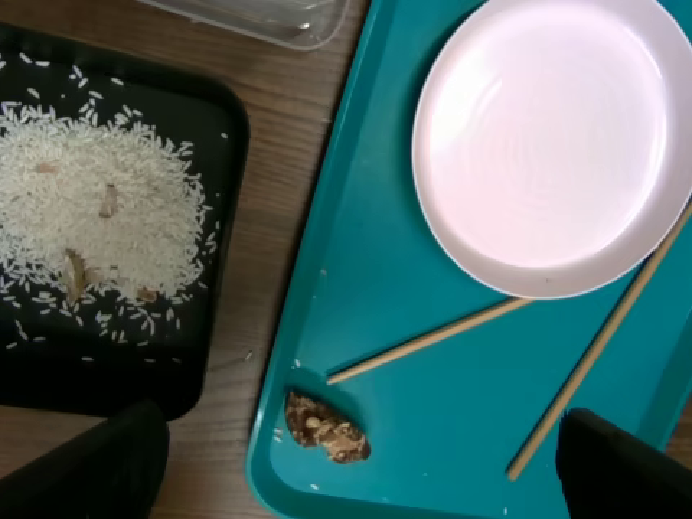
What's the distance from my viewpoint to point (384, 152)? In cm, please. Answer: 27.9
Of point (689, 460) and point (199, 97), which is a longer way from the camera? Answer: point (689, 460)
How far is it from point (689, 460) over to point (610, 114)? In cm, please. Answer: 29.3
